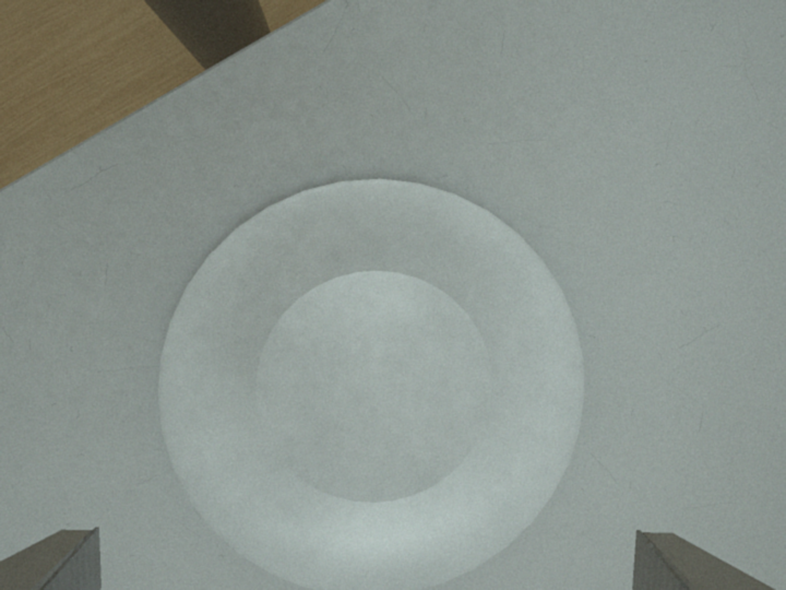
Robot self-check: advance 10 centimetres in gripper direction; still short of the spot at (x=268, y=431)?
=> Yes.
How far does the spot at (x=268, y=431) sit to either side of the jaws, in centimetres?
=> 6.5 left
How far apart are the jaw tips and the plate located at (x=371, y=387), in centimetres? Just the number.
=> 29.7
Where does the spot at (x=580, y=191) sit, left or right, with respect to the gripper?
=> right
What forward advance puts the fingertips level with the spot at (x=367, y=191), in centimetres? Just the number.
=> 28.0
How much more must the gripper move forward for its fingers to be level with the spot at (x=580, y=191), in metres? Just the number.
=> 0.305
